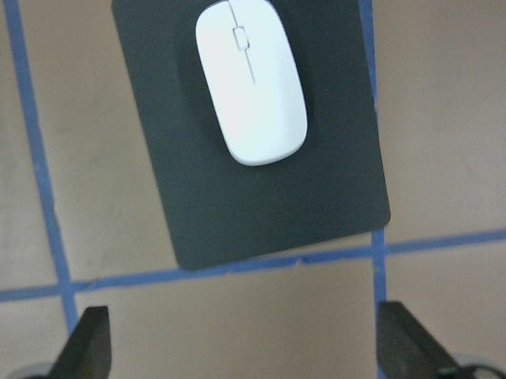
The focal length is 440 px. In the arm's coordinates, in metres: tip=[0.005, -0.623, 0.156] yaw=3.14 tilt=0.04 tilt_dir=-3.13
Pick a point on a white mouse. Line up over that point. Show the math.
White mouse: at (247, 60)
Where the gripper would land: (215, 208)
Gap right in the picture ≈ 0.022 m
Gap up in the picture ≈ 0.105 m
Picture right, in the arm's axes = (cos(yaw), sin(yaw)) = (cos(3.14), sin(3.14)) = (-1.000, 0.002)
Picture up, in the arm's axes = (-sin(yaw), cos(yaw)) = (-0.002, -1.000)
Move = gap right * picture right + gap up * picture up = 0.022 * (-1.000, 0.002) + 0.105 * (-0.002, -1.000) = (-0.022, -0.105) m
Goal = tip + move = (0.005, -0.623) + (-0.022, -0.105) = (-0.017, -0.728) m
Distance to move = sqrt((-0.022)^2 + (-0.105)^2) = 0.107 m
Already lined up (within 0.02 m)? 0.107 >= 0.02, so no
